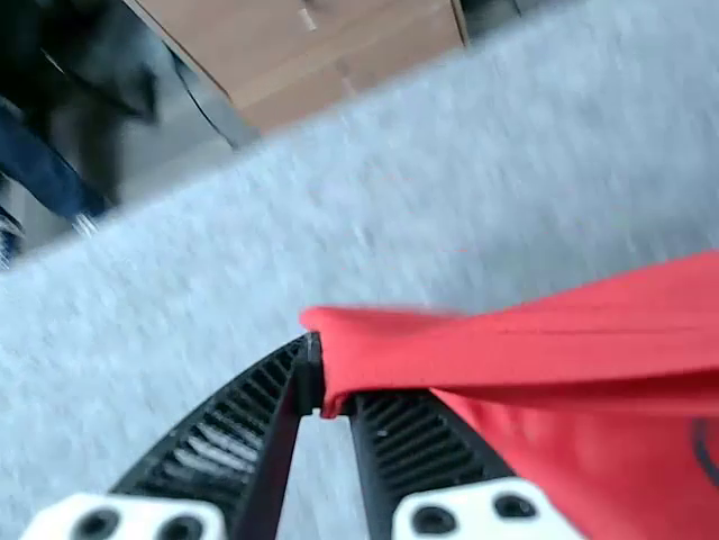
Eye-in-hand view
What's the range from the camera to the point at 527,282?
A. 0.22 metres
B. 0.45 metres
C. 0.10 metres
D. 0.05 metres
A
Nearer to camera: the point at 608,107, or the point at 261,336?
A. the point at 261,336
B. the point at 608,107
B
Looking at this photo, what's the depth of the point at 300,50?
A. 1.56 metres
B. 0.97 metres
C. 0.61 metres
B
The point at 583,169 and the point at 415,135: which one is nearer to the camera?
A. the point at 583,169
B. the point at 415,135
A
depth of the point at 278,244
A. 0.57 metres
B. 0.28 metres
B
